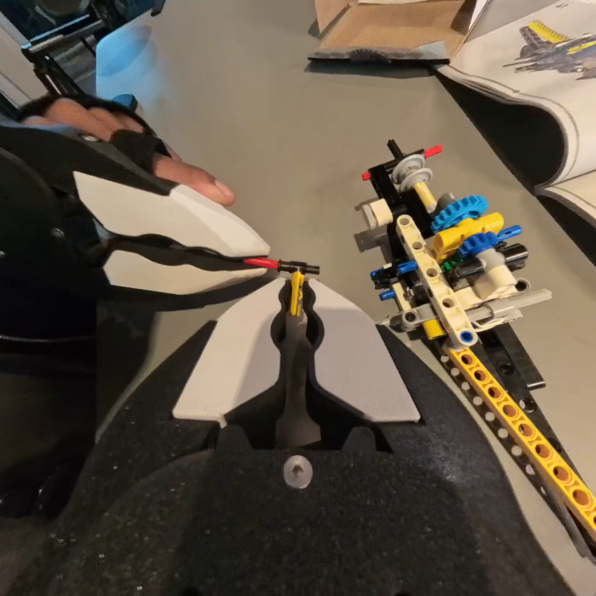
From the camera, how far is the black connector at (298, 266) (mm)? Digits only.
142

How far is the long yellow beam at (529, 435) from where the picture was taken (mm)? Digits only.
102

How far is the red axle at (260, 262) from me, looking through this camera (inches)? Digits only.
5.6

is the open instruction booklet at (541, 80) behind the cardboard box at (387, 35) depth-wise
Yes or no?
no

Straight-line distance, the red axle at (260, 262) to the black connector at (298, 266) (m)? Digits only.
0.022

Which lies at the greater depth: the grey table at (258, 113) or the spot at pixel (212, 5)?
spot at pixel (212, 5)

